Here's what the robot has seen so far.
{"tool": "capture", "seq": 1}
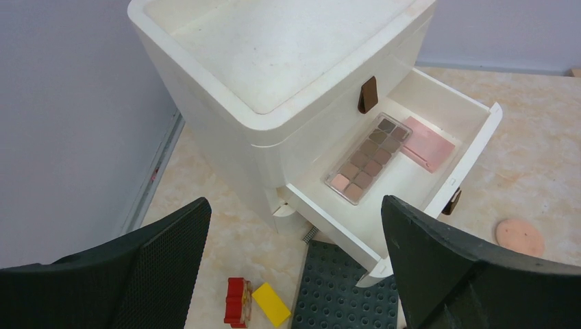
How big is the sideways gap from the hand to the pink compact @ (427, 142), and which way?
17.7cm to the right
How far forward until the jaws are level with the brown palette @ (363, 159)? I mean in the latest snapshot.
about 17.3cm
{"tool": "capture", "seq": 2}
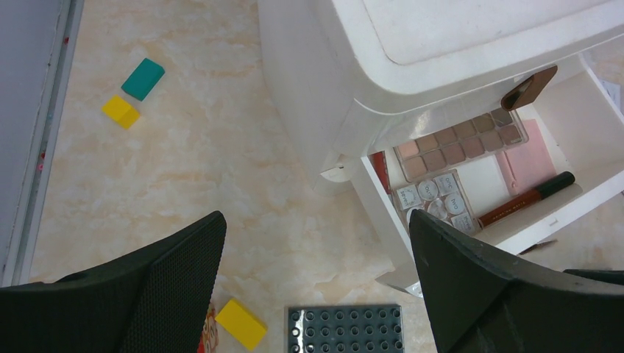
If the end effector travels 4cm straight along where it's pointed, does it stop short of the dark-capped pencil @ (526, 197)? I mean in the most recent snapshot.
yes
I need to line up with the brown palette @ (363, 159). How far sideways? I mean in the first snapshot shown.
8.8cm to the right
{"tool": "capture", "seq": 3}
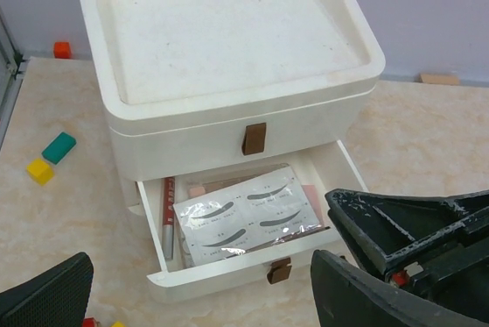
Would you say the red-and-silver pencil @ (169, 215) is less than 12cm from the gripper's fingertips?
no
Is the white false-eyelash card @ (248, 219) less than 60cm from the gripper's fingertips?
yes
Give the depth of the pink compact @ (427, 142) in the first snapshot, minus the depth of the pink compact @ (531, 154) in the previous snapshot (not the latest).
7.3cm
